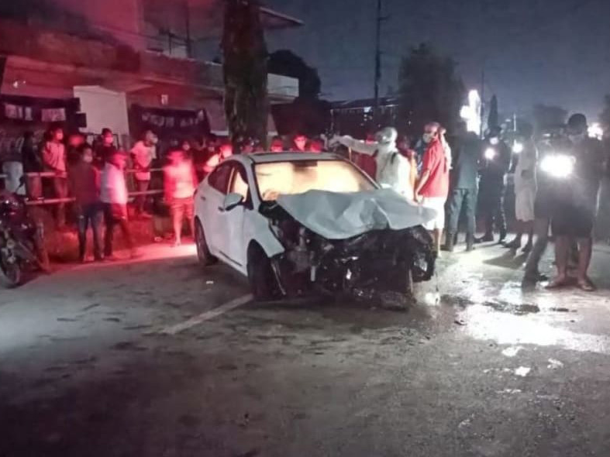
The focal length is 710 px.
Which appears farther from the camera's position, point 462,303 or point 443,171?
point 443,171

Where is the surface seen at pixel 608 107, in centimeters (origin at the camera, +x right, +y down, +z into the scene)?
(2134, -852, 4881)

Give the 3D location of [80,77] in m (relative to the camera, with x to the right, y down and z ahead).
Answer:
(-4.95, -3.34, 15.79)

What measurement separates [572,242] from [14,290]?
7052 mm

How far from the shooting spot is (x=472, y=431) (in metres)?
4.31

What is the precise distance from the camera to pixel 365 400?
4.88 m

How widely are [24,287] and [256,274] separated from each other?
330 centimetres

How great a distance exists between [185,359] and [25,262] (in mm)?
4419

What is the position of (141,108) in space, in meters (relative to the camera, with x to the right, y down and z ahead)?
(-4.09, -3.02, 17.87)

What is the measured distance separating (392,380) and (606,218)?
8243 mm

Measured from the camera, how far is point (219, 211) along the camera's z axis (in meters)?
8.96

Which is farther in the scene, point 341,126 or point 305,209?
point 341,126

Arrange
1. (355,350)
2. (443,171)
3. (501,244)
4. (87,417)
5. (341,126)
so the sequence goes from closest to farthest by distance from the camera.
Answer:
(87,417) < (355,350) < (443,171) < (501,244) < (341,126)

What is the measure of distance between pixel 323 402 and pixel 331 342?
4.63 ft

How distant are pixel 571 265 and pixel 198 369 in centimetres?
583

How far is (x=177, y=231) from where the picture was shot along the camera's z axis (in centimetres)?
1195

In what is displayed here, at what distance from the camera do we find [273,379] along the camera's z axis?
538cm

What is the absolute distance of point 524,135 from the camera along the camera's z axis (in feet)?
35.3

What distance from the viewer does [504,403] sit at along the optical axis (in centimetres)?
475

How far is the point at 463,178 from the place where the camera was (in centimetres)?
1076

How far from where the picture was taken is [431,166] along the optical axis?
982cm

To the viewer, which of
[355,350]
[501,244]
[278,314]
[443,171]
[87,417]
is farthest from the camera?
[501,244]

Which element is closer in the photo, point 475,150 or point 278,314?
point 278,314
